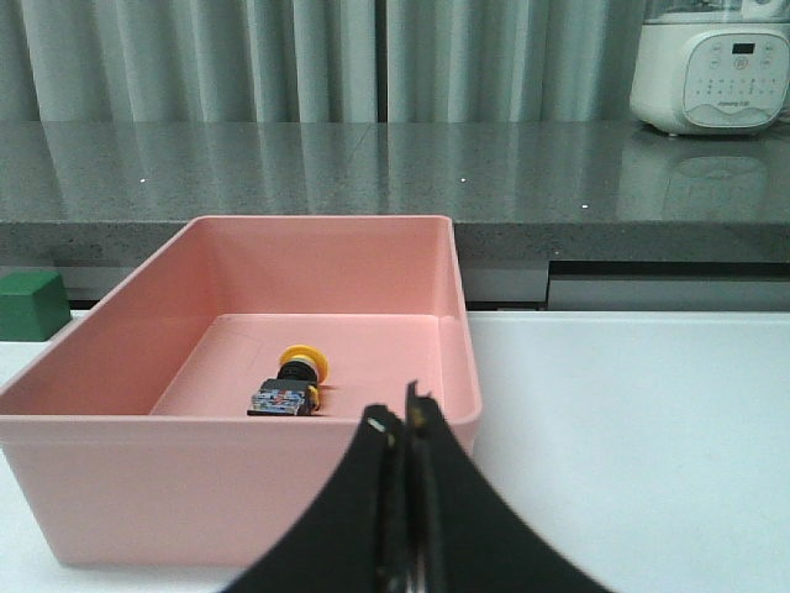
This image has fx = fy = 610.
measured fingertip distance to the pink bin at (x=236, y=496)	8 in.
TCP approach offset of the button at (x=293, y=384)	11 in.
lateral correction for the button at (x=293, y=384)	Left.
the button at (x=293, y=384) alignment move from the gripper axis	Left by 3 in, down by 6 in.
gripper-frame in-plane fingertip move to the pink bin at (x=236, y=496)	Left by 3 in, down by 5 in.
